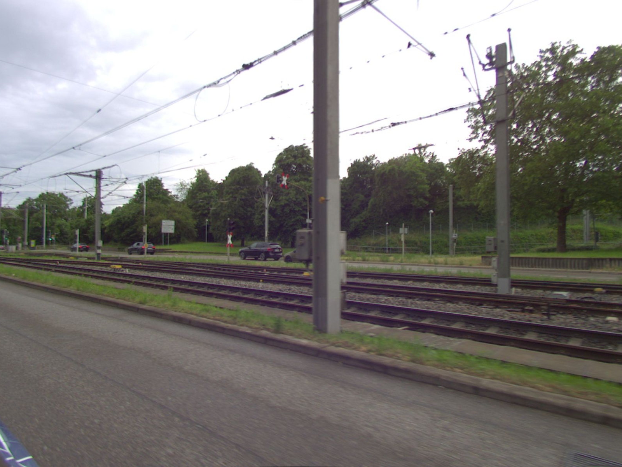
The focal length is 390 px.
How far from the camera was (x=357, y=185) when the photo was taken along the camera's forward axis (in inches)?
2581

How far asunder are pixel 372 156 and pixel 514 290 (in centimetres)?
5430

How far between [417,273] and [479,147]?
19957mm

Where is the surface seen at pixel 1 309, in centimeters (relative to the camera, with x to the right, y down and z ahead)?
(-745, 177, 913)

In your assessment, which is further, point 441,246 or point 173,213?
point 173,213

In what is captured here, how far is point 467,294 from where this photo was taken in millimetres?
11682

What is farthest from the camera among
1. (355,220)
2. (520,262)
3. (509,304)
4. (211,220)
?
(211,220)

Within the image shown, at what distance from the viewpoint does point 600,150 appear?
24337mm

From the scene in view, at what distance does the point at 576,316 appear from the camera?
334 inches

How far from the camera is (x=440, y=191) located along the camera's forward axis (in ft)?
191

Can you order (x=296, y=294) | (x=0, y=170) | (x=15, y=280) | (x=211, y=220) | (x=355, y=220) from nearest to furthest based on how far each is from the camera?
(x=296, y=294)
(x=15, y=280)
(x=0, y=170)
(x=355, y=220)
(x=211, y=220)

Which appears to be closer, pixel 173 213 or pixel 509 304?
pixel 509 304

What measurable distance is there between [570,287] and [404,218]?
48.3 meters

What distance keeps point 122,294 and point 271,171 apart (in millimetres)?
47927

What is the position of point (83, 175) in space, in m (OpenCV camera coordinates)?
(-17.71, -4.40, 29.68)

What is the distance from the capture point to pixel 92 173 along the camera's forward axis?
28.3 m

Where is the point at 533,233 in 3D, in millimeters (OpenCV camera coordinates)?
(33777, 9, 59864)

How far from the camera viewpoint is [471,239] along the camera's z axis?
56.9 meters

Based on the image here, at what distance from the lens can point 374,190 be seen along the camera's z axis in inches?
2466

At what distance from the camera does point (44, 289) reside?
40.4 feet

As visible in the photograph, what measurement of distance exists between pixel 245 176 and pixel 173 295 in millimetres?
46766

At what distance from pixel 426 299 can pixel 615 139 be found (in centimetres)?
2372

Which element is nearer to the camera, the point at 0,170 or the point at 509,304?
the point at 509,304
